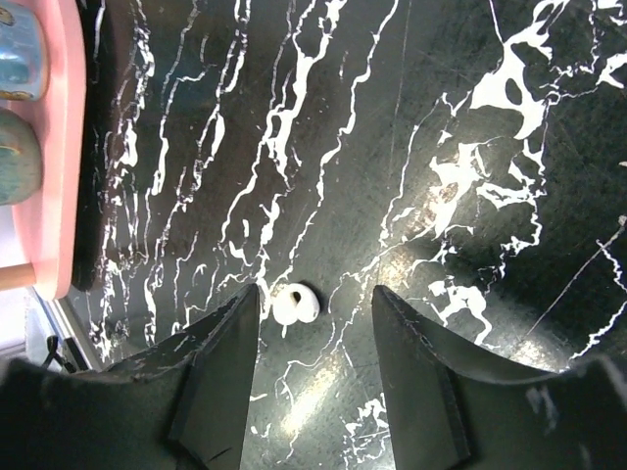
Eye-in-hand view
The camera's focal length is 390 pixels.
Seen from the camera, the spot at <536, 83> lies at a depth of 13 cm.
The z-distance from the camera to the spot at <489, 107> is 14 cm.
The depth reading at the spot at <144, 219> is 34 cm.
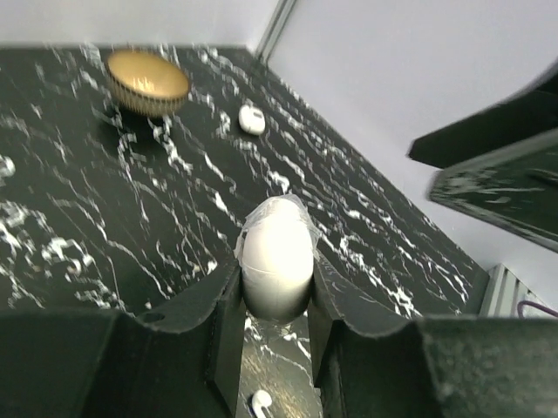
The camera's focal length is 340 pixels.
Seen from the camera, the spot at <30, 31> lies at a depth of 46 cm.
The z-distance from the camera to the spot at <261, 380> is 33 cm.
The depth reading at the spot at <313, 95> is 81 cm.
